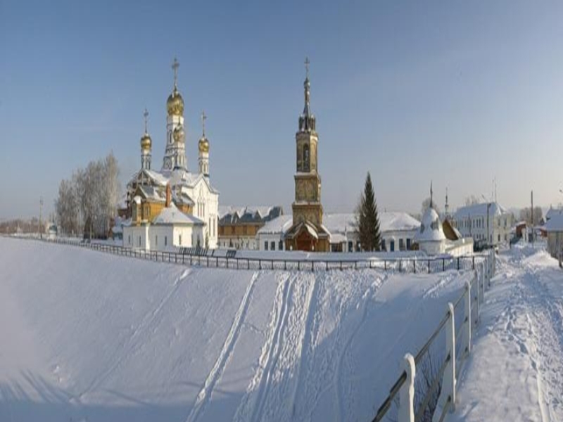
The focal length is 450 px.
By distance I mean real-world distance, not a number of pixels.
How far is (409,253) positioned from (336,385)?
2247cm

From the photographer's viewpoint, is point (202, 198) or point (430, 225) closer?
point (430, 225)

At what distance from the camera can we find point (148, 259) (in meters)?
30.8

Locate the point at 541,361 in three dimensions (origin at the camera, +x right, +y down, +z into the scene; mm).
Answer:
(3342, 1940, 5734)

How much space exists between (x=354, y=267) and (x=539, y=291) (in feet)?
38.9

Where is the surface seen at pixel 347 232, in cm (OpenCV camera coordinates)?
(879, 287, 5962)

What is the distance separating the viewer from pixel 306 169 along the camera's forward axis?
51.0m

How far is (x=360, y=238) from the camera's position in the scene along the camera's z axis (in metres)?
49.2

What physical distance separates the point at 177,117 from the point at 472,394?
6393 centimetres

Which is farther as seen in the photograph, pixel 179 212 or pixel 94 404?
pixel 179 212

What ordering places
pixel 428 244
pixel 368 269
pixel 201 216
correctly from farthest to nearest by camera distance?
pixel 201 216, pixel 428 244, pixel 368 269

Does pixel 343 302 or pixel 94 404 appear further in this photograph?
pixel 343 302

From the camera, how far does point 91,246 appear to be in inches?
1633

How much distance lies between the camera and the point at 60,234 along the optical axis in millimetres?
77000

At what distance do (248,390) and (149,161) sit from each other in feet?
181

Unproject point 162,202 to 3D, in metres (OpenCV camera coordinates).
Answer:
(-13.97, -0.95, 52.56)

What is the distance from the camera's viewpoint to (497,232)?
7638cm

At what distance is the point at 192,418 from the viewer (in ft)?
42.3

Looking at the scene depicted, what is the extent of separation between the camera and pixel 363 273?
2184cm

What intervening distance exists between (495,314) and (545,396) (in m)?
4.29

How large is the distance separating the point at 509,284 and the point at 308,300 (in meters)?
8.34

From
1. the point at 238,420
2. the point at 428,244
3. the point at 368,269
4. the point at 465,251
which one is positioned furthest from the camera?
the point at 465,251

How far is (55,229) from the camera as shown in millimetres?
74312
